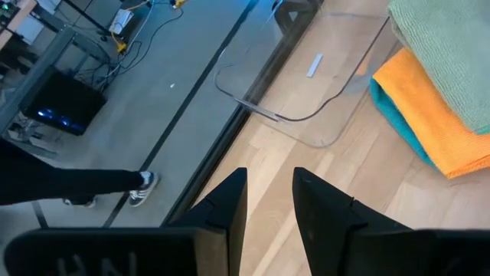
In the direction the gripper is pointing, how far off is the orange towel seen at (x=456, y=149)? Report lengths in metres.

0.129

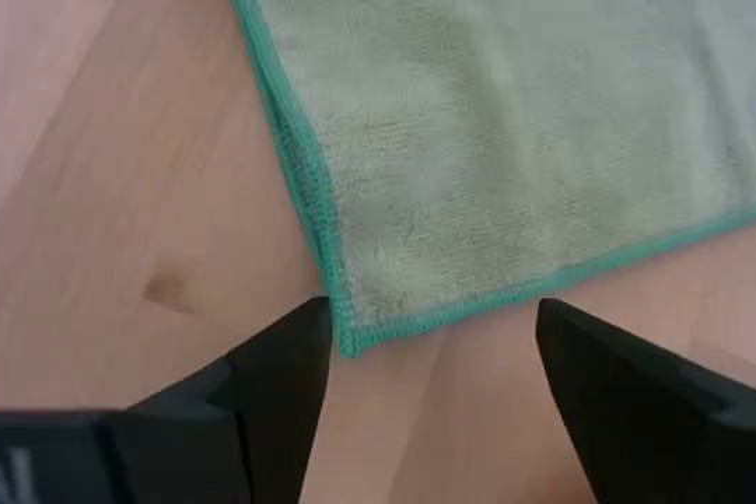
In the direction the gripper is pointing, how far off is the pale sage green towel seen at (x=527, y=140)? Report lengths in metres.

0.076

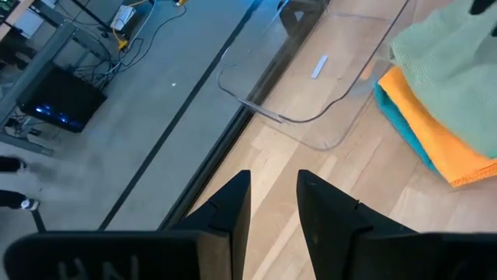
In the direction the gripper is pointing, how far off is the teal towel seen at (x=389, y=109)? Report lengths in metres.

0.213

